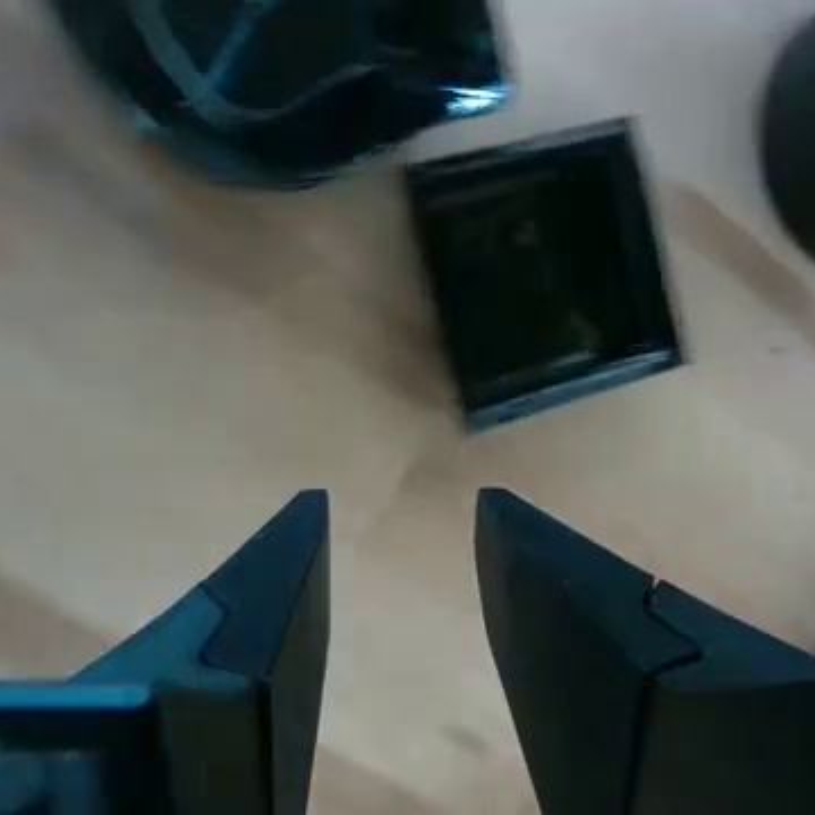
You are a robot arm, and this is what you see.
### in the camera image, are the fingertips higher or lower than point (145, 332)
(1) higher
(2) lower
(2)

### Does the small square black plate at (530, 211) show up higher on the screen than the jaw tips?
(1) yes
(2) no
(1)

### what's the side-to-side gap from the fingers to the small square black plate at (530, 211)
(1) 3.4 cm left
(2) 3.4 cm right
(2)

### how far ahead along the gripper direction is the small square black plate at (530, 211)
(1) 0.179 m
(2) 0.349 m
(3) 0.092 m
(3)

